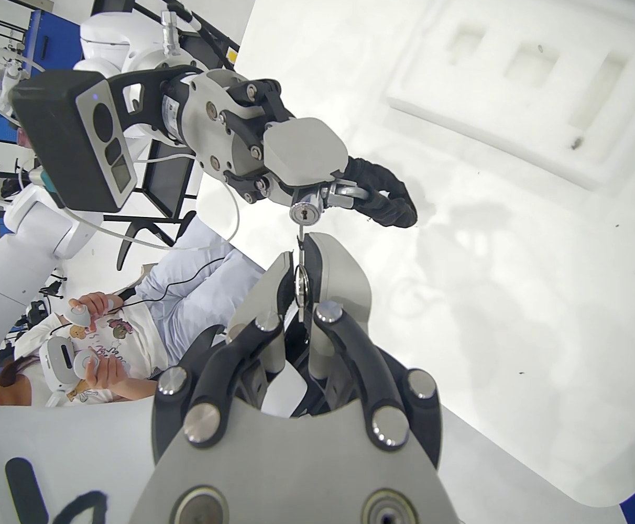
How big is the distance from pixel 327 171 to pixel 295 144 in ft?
0.081

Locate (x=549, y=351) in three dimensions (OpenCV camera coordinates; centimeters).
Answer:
(32.2, 12.4, 34.1)

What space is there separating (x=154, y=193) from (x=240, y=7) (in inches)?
47.02

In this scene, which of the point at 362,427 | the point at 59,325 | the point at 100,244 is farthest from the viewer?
the point at 100,244

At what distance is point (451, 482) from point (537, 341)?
1043mm

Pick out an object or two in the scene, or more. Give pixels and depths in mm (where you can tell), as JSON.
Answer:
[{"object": "white foam tray", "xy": [507, 89], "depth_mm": 312}, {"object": "silver key", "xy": [300, 278]}]

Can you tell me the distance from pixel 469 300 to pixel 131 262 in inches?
97.68

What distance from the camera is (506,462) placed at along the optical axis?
897 millimetres

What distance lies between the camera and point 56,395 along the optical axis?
552mm

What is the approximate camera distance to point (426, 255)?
0.413m

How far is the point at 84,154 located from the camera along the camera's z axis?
0.110 metres

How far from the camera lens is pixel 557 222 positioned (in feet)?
1.068

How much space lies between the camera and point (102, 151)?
0.116 meters

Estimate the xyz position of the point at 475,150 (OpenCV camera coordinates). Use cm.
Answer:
(23.5, -16.6, 36.4)

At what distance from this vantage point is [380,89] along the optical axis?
42.0cm

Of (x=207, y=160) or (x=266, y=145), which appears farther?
(x=207, y=160)

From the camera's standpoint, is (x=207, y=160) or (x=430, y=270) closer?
(x=207, y=160)

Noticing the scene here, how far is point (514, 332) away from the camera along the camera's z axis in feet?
1.187
